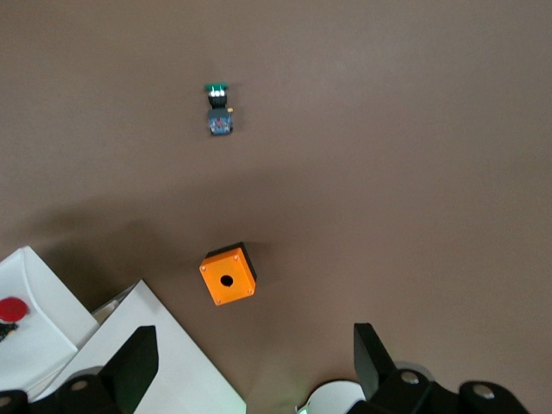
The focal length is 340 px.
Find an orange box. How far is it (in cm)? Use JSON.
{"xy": [227, 269], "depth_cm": 57.0}
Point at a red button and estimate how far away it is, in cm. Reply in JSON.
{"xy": [14, 308], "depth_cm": 48.9}
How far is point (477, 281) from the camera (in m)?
0.623
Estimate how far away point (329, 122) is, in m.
0.556
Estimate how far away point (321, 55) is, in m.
0.528
